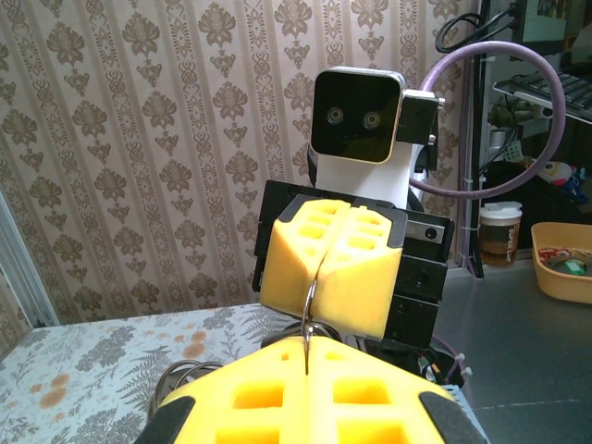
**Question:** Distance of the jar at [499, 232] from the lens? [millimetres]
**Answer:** 788 millimetres

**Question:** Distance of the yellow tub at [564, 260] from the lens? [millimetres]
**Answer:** 772 millimetres

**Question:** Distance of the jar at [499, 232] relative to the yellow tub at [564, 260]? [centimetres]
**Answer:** 14.7 centimetres

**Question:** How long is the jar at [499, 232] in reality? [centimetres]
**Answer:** 14.1 centimetres

